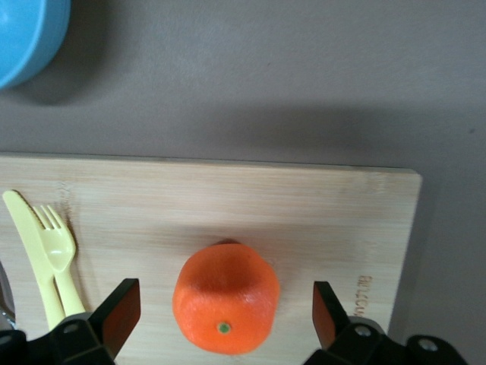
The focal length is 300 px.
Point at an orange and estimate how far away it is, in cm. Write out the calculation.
Location: (225, 297)
Edges: (211, 351), (240, 244)
Span in the image = sqrt((240 - 211)^2 + (351 - 244)^2) = 111 px
Physical span ≈ 7.2 cm
Depth = focal length * physical span / span in the image = 300 * 7.2 / 111 = 19.5 cm
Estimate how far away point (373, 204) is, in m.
0.213
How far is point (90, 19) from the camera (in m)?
0.198
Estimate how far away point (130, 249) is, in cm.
23.5
